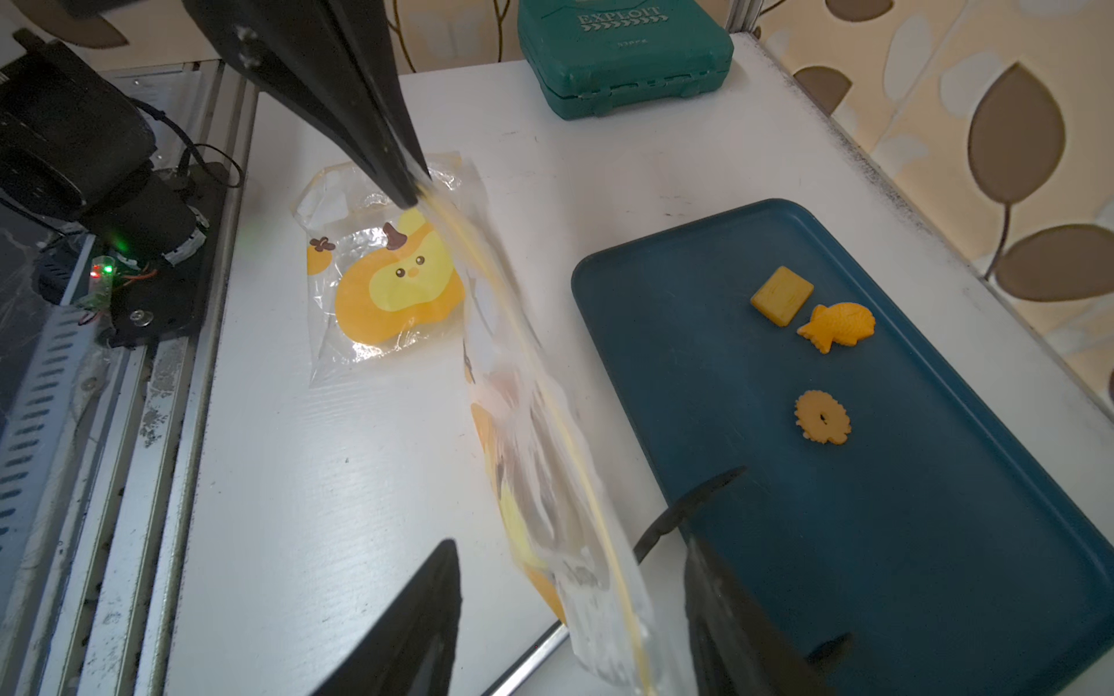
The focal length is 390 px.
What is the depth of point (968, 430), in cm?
30.8
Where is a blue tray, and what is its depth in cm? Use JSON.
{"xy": [911, 537], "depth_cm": 27.0}
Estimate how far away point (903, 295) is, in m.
0.374
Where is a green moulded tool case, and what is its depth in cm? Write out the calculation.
Location: (612, 54)
Edges: (527, 59), (730, 59)
Size in pixels = 730 - 527 = 203 px
Real size ≈ 25.6 cm
Depth = focal length × real size / size in pixels = 390 × 25.6 / 203 = 49.2 cm
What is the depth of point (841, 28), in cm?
50.1
